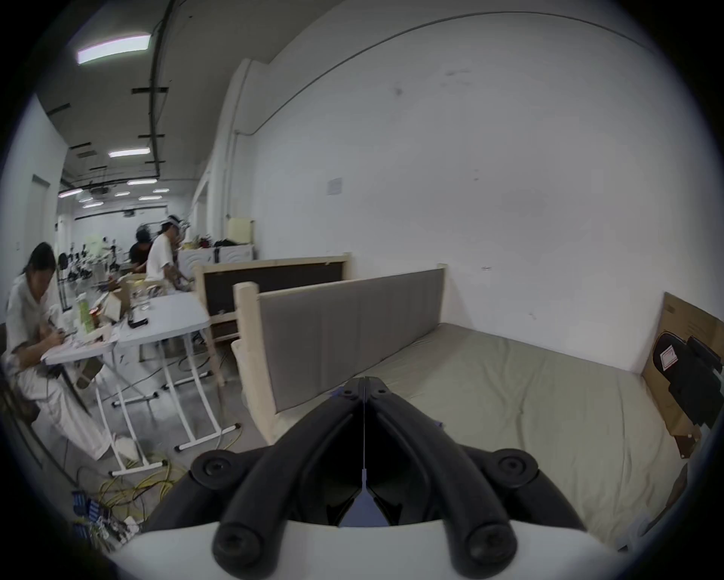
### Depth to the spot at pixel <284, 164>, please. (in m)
2.699 m

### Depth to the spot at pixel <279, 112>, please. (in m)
2.768 m

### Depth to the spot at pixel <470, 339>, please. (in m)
1.110 m

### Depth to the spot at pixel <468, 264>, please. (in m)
1.253 m

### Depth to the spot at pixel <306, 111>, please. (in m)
2.226 m

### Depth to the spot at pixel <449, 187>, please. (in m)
1.249 m

